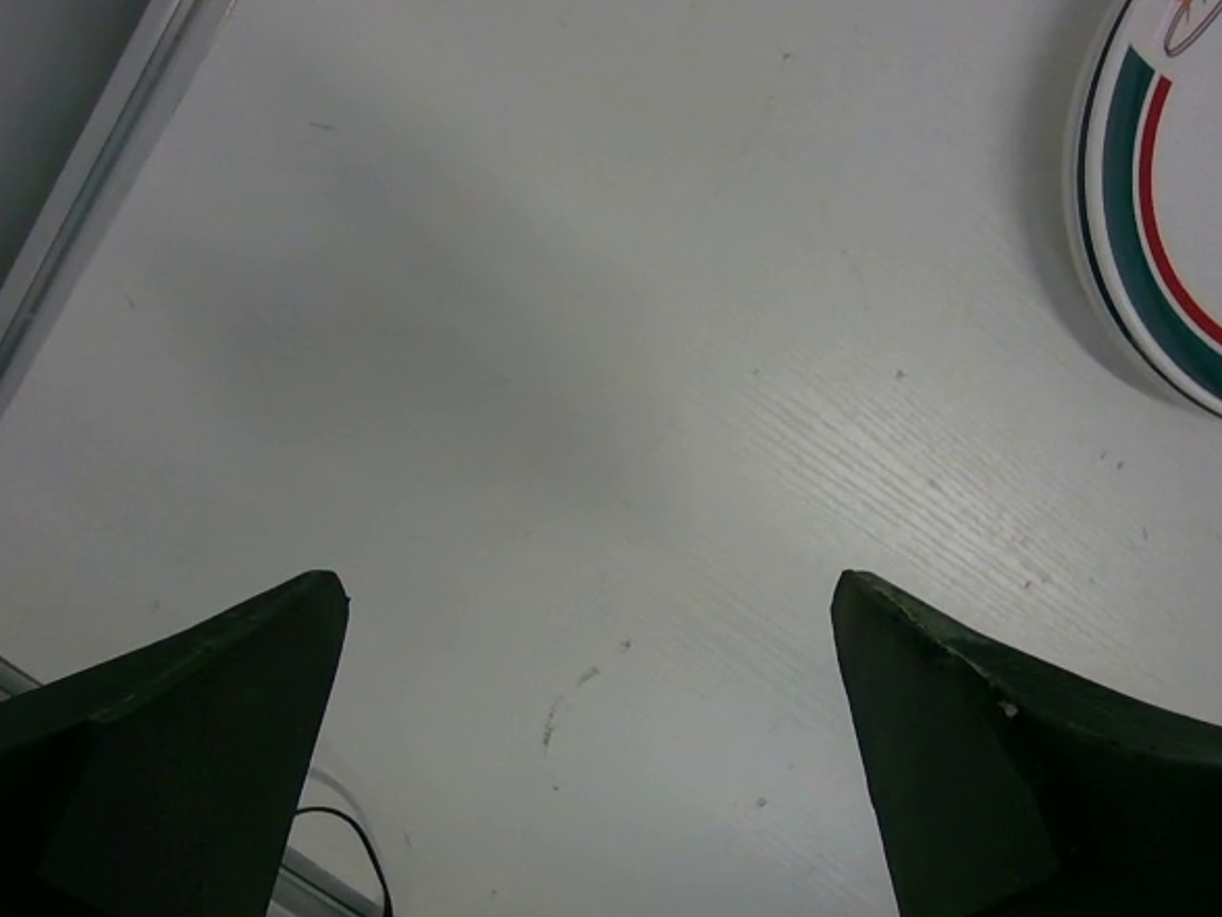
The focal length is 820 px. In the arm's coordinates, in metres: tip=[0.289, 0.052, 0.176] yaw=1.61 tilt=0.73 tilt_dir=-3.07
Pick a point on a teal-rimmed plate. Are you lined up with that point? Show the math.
Teal-rimmed plate: pixel (1191, 240)
Spot straight below the gripper: (615, 473)
Error right in the picture ~ 0.208 m
Error up in the picture ~ 0.086 m
Picture right, in the arm's axes = (cos(yaw), sin(yaw)) = (cos(1.61), sin(1.61)) = (-0.039, 0.999)
Picture up, in the arm's axes = (-sin(yaw), cos(yaw)) = (-0.999, -0.039)
Move = error right * picture right + error up * picture up = 0.208 * (-0.039, 0.999) + 0.086 * (-0.999, -0.039) = (-0.094, 0.204) m
New position = tip + move = (0.289, 0.052) + (-0.094, 0.204) = (0.195, 0.256) m
Length of the move = sqrt((-0.094)**2 + 0.204**2) = 0.225 m
Lined up (within 0.02 m)? 0.225 >= 0.02, so no
